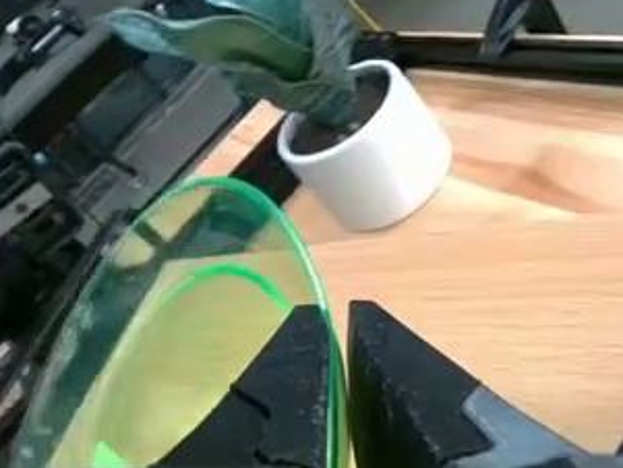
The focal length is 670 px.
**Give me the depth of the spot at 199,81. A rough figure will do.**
Around 356 centimeters

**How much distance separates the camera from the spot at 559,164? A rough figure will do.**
Around 41 centimeters

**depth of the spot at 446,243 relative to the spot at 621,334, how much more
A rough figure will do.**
Around 10 centimeters

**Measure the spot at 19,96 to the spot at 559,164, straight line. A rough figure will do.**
Around 64 centimeters

